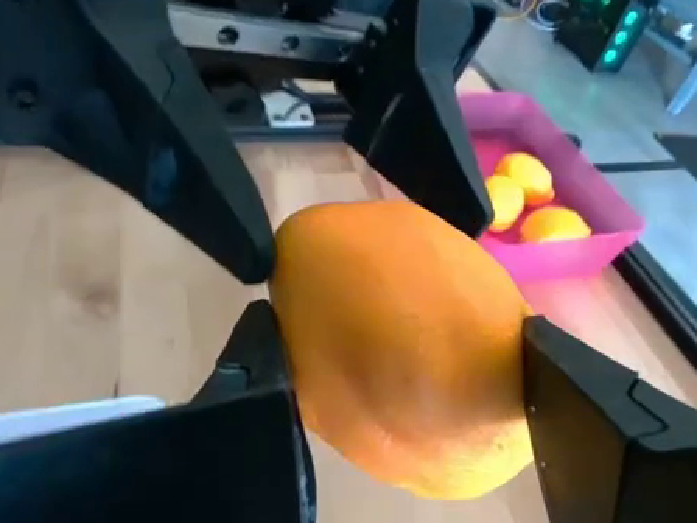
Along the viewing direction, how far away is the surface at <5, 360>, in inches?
roughly 14.2 inches
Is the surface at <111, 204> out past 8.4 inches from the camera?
yes
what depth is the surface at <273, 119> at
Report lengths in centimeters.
roughly 58.5 centimeters
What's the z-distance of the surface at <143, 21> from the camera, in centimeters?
roughly 10.4 centimeters
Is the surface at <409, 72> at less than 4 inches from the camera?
no
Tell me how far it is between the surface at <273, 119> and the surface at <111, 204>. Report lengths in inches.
roughly 7.9 inches
